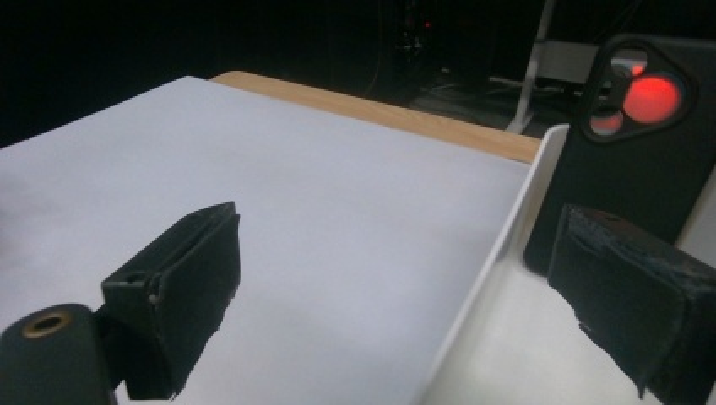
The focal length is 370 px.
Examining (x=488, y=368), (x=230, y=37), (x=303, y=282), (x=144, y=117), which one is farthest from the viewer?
(x=230, y=37)

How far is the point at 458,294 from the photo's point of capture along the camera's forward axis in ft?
0.868

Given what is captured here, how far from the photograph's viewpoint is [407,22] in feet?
6.027

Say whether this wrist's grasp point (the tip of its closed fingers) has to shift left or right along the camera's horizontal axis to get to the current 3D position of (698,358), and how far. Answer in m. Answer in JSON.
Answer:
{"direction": "right", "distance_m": 0.047}

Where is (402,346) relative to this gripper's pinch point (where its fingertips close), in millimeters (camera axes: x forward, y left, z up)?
(123, -20, -87)

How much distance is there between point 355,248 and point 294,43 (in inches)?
55.47

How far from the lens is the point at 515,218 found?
199 mm

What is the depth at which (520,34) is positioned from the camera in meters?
1.594

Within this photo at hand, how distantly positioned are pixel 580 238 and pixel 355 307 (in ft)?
0.649

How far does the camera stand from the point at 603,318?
7.5cm

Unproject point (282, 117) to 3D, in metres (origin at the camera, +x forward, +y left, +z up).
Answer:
(0.493, 0.100, 0.113)

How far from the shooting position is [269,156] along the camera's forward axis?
0.419 m

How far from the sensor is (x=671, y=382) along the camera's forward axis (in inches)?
2.44

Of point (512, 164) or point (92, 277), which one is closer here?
point (92, 277)

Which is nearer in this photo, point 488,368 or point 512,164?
point 488,368

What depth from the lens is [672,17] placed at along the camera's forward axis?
1.335 meters

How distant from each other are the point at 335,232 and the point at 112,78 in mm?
1093

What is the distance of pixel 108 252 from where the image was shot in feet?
1.018

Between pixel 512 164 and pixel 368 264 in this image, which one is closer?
pixel 368 264

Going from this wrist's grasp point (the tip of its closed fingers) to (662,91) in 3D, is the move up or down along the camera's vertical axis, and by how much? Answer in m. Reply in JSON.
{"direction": "up", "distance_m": 0.070}

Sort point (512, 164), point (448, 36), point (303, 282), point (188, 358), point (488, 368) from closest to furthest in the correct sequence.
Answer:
point (188, 358), point (488, 368), point (303, 282), point (512, 164), point (448, 36)

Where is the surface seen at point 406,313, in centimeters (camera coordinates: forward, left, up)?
(25.5, -3.4, -7.7)

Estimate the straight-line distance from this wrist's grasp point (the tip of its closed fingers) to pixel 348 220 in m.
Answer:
0.219

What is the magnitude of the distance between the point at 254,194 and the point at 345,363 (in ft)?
0.649

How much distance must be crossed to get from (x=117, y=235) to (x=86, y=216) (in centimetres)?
5.1

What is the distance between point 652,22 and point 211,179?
171.8 cm

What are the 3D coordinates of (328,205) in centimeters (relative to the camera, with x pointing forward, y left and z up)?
(34.8, 2.7, -0.3)
